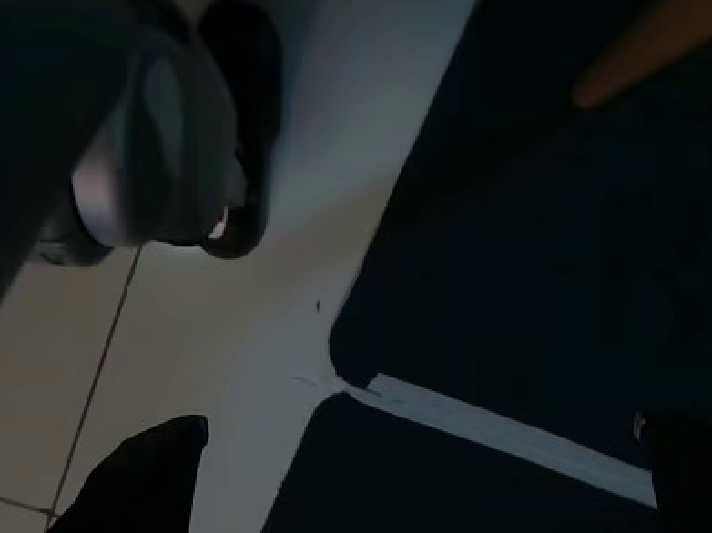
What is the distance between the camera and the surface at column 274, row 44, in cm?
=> 58 cm
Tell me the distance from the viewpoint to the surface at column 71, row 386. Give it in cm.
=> 64 cm
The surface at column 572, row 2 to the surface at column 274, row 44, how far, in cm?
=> 24 cm
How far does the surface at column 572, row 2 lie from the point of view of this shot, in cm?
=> 59 cm
